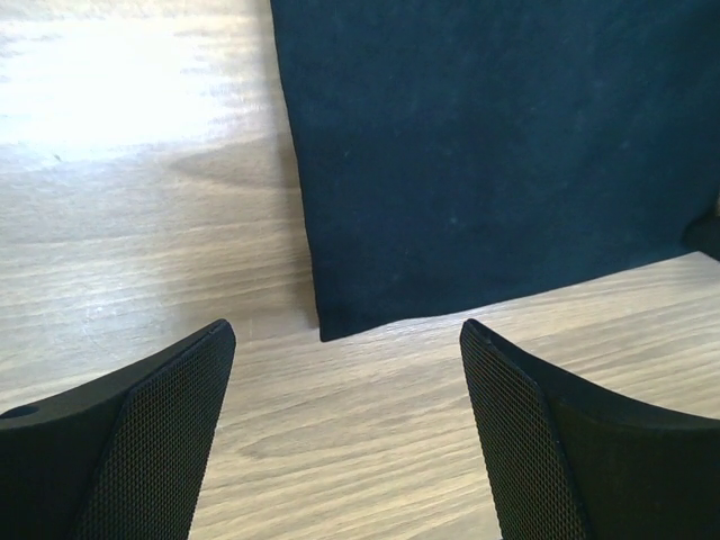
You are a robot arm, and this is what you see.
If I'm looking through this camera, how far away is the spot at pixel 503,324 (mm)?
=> 239
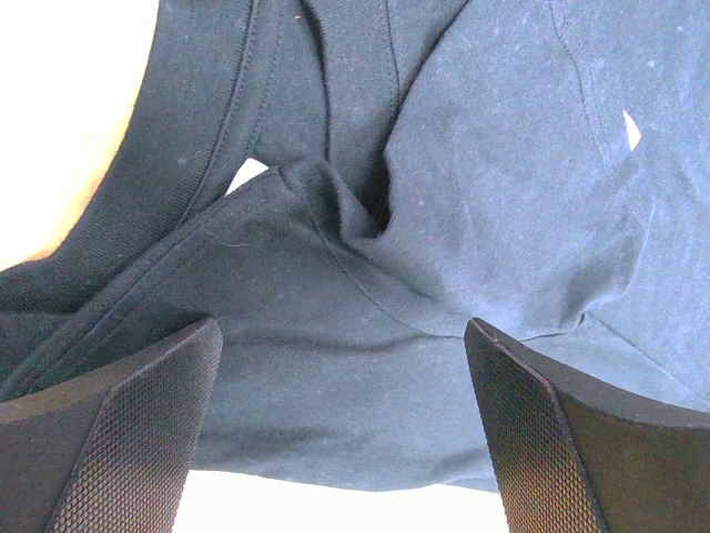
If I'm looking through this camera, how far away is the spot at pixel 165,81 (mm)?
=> 120
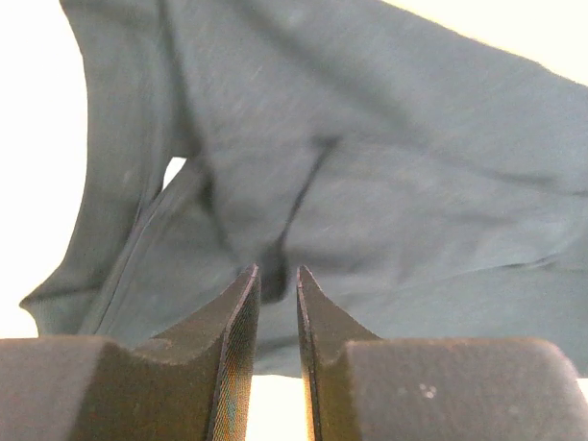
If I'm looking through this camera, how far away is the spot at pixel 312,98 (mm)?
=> 180
